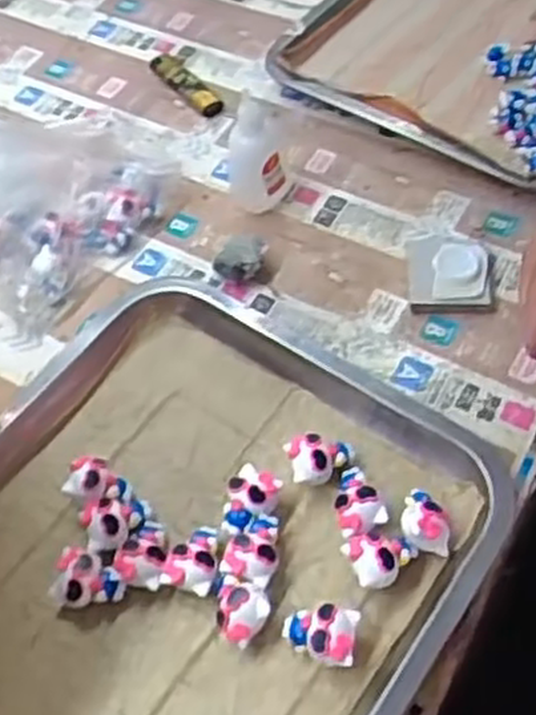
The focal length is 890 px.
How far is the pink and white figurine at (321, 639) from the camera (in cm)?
42.6
